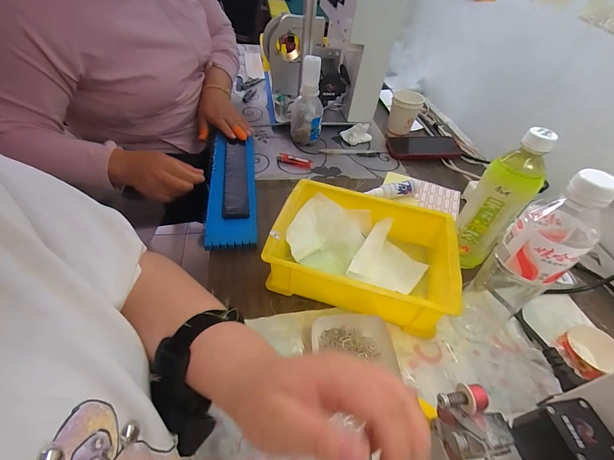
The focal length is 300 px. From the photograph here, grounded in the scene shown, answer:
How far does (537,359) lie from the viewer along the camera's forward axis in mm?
387

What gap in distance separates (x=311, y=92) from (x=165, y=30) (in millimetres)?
311

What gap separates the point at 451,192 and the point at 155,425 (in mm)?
598

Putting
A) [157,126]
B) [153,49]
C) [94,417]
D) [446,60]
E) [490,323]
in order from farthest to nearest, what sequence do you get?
1. [446,60]
2. [157,126]
3. [153,49]
4. [490,323]
5. [94,417]

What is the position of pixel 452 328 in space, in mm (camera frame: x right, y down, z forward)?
(194, 131, 411)

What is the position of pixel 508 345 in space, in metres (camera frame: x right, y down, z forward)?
(0.255, 0.146, 0.393)

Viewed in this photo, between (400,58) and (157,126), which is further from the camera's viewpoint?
(400,58)

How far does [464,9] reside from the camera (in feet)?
2.458

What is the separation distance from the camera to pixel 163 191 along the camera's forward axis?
50.0 centimetres

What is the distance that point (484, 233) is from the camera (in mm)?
425

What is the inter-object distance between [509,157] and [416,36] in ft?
2.367

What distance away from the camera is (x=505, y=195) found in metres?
0.380

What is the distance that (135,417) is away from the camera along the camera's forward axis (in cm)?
20.6

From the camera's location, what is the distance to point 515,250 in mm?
309

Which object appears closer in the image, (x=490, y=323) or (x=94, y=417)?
(x=94, y=417)

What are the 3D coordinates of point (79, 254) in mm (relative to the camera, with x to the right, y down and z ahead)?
(-162, 17, 215)

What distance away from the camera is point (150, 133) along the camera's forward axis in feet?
2.166

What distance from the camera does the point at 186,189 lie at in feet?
1.657

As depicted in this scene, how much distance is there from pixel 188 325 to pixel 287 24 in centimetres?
65.1

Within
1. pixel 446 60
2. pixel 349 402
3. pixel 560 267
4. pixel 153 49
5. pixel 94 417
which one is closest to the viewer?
pixel 349 402

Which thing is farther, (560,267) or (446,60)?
(446,60)

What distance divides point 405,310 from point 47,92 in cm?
64.0

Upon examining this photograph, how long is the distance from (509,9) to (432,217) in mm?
560
